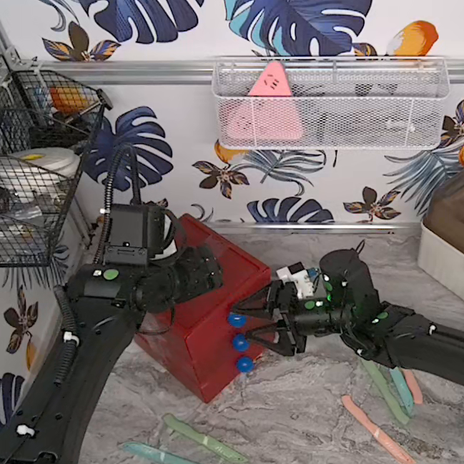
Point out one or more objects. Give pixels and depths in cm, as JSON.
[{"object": "pink triangle item", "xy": [269, 119], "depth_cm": 89.4}, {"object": "black wire basket", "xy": [1, 189], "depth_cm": 84.2}]
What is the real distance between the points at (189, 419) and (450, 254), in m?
0.574
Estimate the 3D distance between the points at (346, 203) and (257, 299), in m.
0.501
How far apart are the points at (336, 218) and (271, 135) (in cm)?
39.5
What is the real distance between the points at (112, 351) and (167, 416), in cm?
44.4
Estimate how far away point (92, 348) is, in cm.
51.2
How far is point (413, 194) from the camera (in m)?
1.218
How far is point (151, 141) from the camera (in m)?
1.113
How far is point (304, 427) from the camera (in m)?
0.934
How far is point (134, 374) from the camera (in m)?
1.004
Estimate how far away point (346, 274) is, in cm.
71.6
